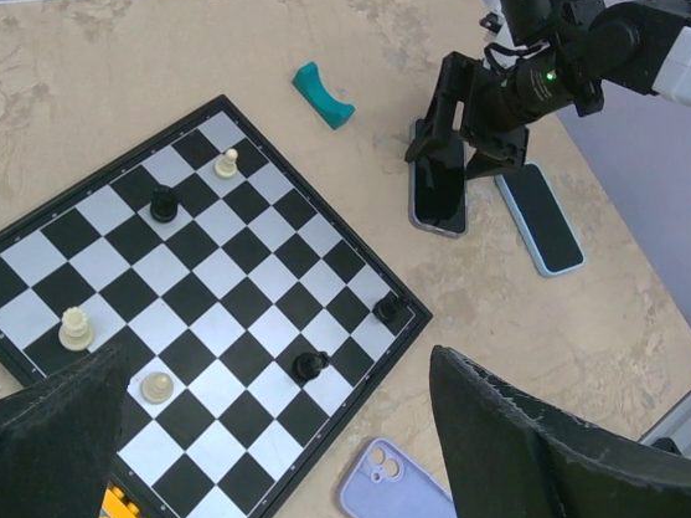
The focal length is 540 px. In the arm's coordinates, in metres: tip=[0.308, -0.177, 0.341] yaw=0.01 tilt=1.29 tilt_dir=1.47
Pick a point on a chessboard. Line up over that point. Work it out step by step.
Chessboard: pixel (182, 302)
Where the gripper would land: (158, 454)
Offset right in the picture ~ 0.006 m
Offset up in the picture ~ 0.123 m
Picture right, in the arm's axes = (cos(yaw), sin(yaw)) = (cos(0.01), sin(0.01)) = (1.000, 0.010)
Picture up, in the arm's axes = (-sin(yaw), cos(yaw)) = (-0.010, 1.000)
Move = offset right * picture right + offset up * picture up = 0.006 * (1.000, 0.010) + 0.123 * (-0.010, 1.000) = (0.005, 0.123) m
New position = tip + move = (0.308, -0.177) + (0.005, 0.123) = (0.313, -0.054) m
Length of the move = sqrt(0.005**2 + 0.123**2) = 0.123 m
Lined up before moving (within 0.02 m)? 0.123 >= 0.02, so no
